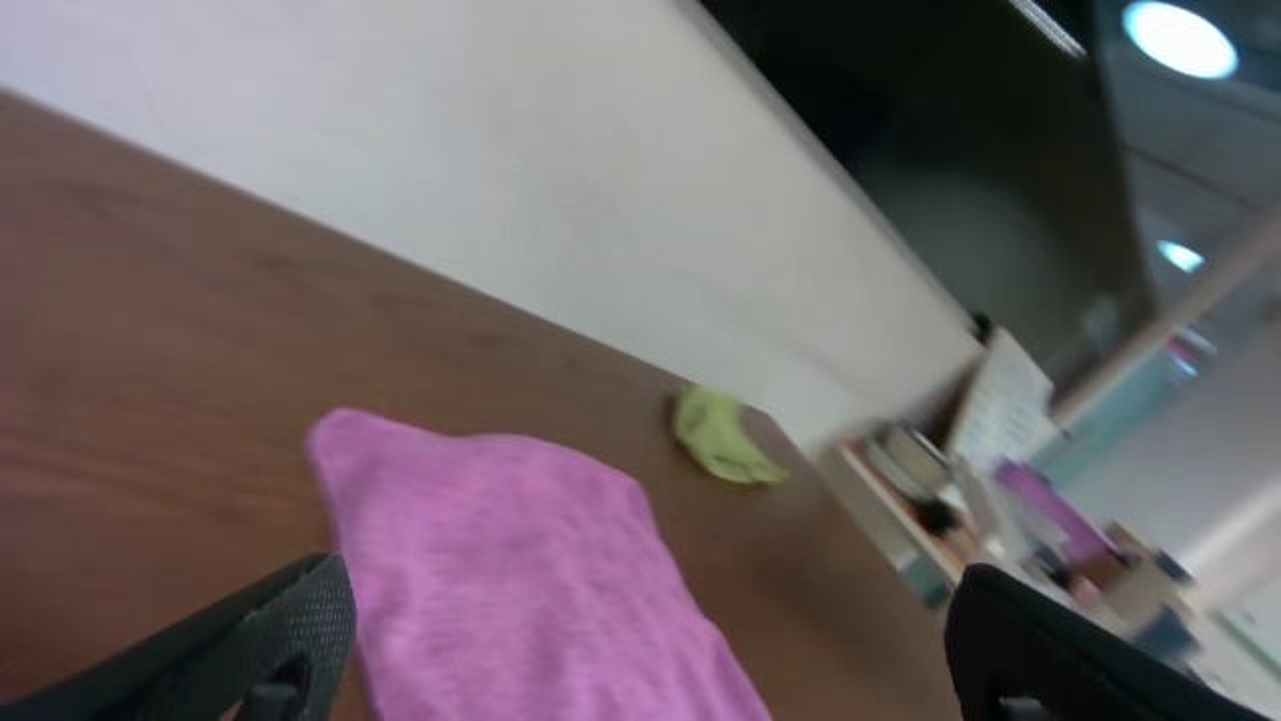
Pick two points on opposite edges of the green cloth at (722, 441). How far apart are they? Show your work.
True size ≈ 14.4 cm
Edge pixels: (686, 388), (751, 482)
Size in pixels = √((751 - 686)² + (482 - 388)²) = 114 px
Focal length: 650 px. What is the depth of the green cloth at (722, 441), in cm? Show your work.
Depth = focal length × true size / size in pixels = 650 × 14.4 / 114 = 82.1 cm
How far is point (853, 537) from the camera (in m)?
0.955
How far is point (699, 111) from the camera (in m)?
0.752
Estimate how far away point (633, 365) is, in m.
0.876
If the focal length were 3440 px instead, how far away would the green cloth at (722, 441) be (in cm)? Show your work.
Depth = focal length × true size / size in pixels = 3440 × 14.4 / 114 = 434.5 cm
